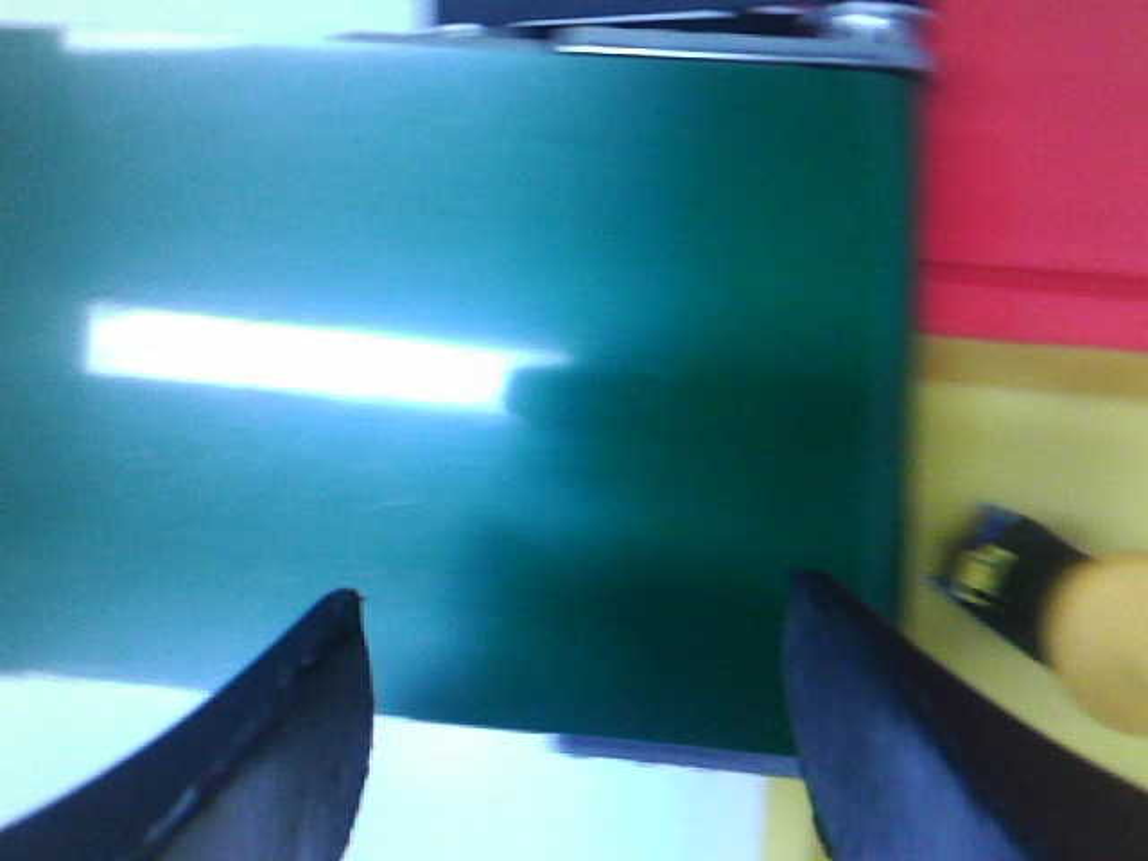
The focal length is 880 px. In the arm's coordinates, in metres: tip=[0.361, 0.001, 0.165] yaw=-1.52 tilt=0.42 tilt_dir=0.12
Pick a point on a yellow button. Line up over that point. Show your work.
Yellow button: pixel (1078, 610)
Spot straight below the gripper: (599, 574)
Gap right in the picture ≈ 0.100 m
Gap up in the picture ≈ -0.008 m
Picture right, in the arm's axes = (cos(yaw), sin(yaw)) = (cos(-1.52), sin(-1.52)) = (0.051, -0.999)
Picture up, in the arm's axes = (-sin(yaw), cos(yaw)) = (0.999, 0.051)
Move = gap right × picture right + gap up × picture up = 0.100 × (0.051, -0.999) + (-0.008) × (0.999, 0.051) = (-0.003, -0.100) m
Goal = tip + move = (0.361, 0.001) + (-0.003, -0.100) = (0.358, -0.099) m
Length of the move = √((-0.003)² + (-0.100)²) = 0.100 m
Lined up before the move (within 0.02 m)? 0.100 ≥ 0.02, so no
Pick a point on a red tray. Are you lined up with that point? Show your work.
Red tray: pixel (1032, 164)
Spot straight below the gripper: (599, 574)
Gap right in the picture ≈ 0.127 m
Gap up in the picture ≈ 0.109 m
Picture right, in the arm's axes = (cos(yaw), sin(yaw)) = (cos(-1.52), sin(-1.52)) = (0.051, -0.999)
Picture up, in the arm's axes = (-sin(yaw), cos(yaw)) = (0.999, 0.051)
Move = gap right × picture right + gap up × picture up = 0.127 × (0.051, -0.999) + 0.109 × (0.999, 0.051) = (0.115, -0.121) m
Goal = tip + move = (0.361, 0.001) + (0.115, -0.121) = (0.476, -0.120) m
Length of the move = √(0.115² + (-0.121)²) = 0.167 m
Lined up (within 0.02 m)? 0.167 ≥ 0.02, so no
